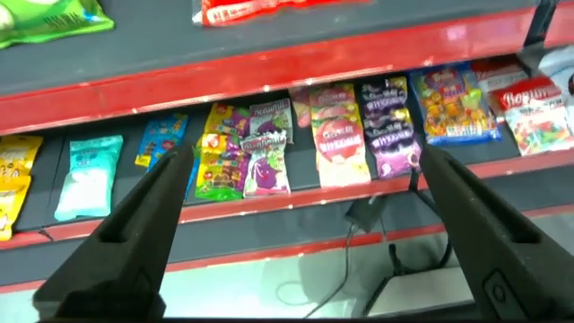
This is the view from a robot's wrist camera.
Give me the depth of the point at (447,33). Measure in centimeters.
28.7 cm.
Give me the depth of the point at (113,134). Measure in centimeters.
78.9 cm.
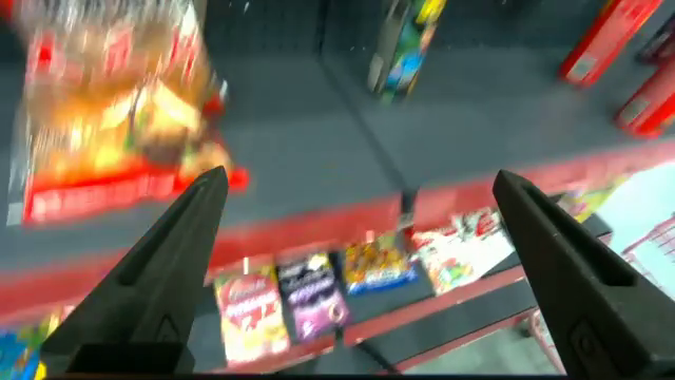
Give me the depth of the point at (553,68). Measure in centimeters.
65.4 cm.
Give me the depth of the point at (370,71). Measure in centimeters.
48.8 cm.
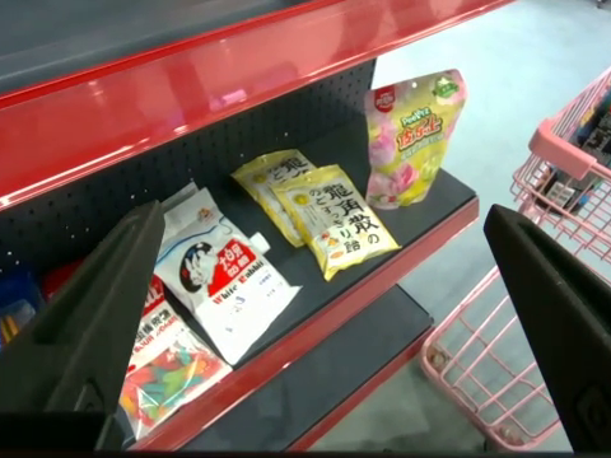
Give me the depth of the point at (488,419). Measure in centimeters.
94.4 cm.
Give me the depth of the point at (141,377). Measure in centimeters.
48.3 cm.
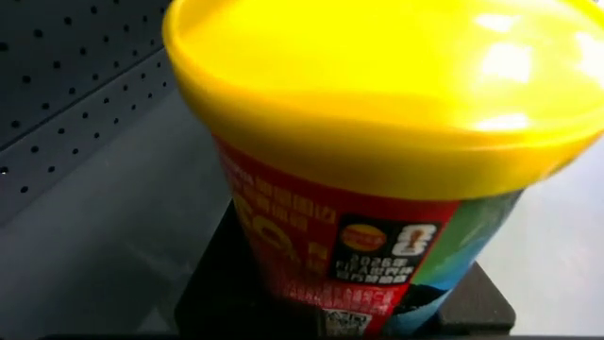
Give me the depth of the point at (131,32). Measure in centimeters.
31.1 cm.
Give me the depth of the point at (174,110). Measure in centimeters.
36.1 cm.
